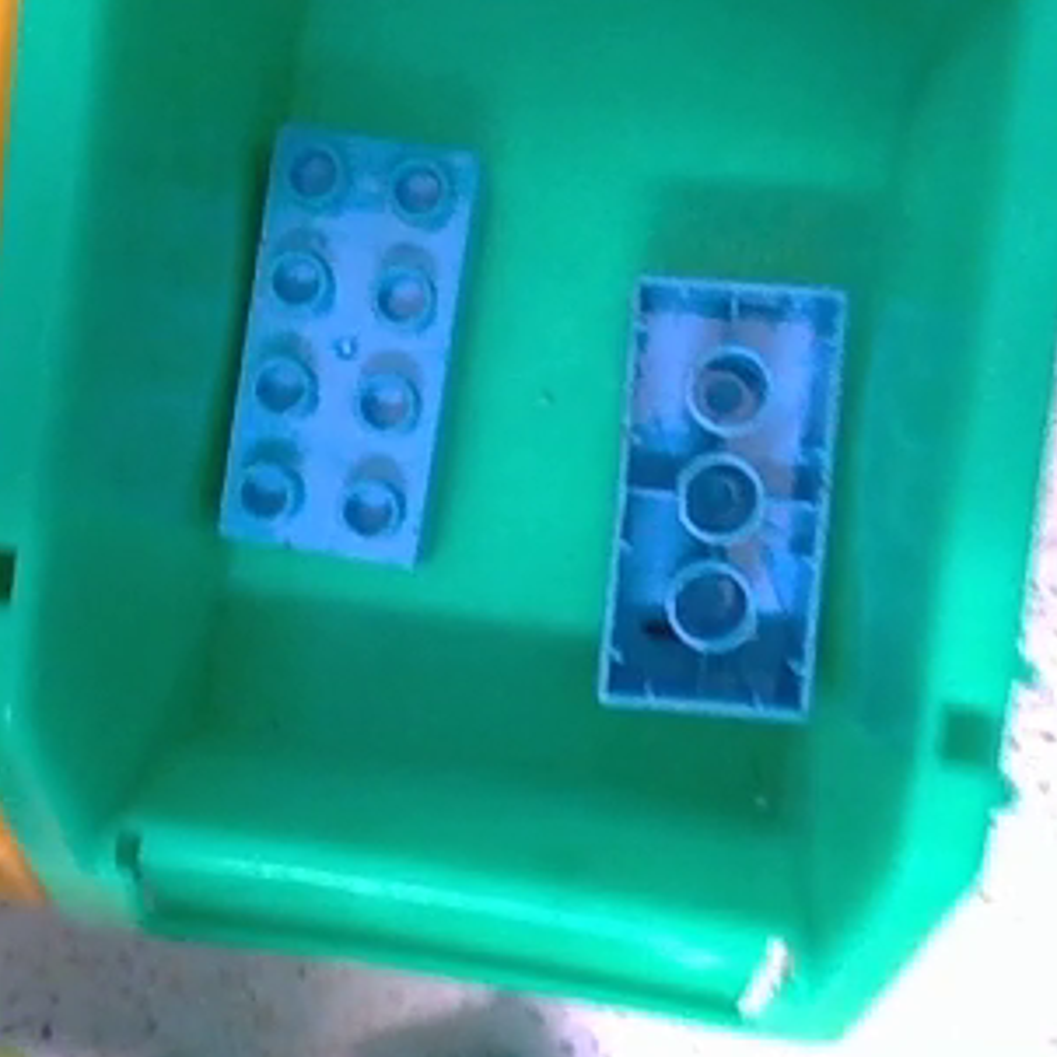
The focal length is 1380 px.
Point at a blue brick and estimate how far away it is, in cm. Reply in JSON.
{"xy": [733, 362], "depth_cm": 20.5}
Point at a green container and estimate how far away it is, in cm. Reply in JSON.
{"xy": [764, 15], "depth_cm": 21.9}
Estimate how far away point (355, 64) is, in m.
0.224
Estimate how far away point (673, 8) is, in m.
0.220
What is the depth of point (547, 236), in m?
0.224
